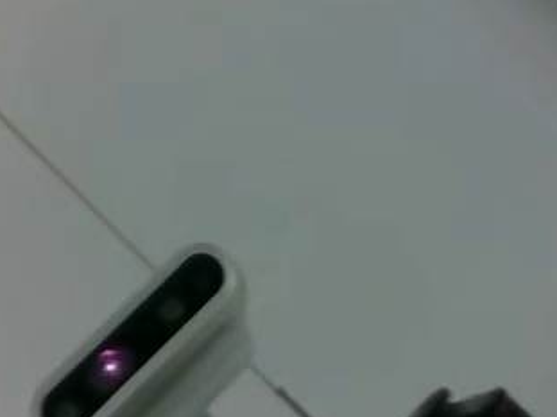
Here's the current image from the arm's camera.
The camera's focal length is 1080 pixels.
**how far away is the surface at (265, 212) from the camera in this shot
[A] 170.7 cm
[B] 806.7 cm
[C] 78.5 cm
[D] 371.1 cm**
C

**Roughly how far is the surface at (4, 376) from the surface at (0, 410) in the actual scene?
[A] 5.1 cm
[B] 1.1 cm
[C] 2.4 cm**
C

**does the camera sit more than 200 cm from the surface at (206, 170)
[A] Yes
[B] No**
B

